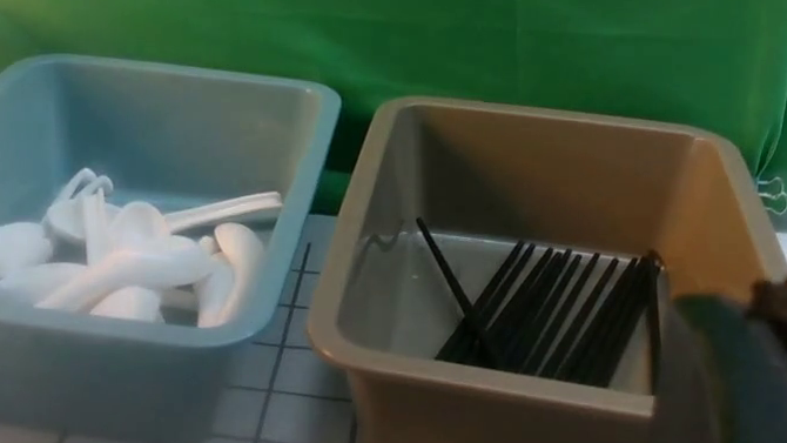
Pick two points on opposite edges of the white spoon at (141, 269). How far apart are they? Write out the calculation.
Actual size ~ 8.7 cm
Endpoints: (55, 291), (205, 253)
Apparent size = sqrt((205 - 55)**2 + (291 - 253)**2) = 155 px
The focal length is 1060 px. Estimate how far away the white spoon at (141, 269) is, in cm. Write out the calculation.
Distance = focal length * actual size / apparent size = 1060 * 8.7 / 155 = 59.5 cm
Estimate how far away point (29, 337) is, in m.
0.491
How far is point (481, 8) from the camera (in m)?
0.693
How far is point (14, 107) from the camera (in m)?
0.694
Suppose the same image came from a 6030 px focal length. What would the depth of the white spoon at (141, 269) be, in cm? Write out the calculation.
Distance = focal length * actual size / apparent size = 6030 * 8.7 / 155 = 338.5 cm
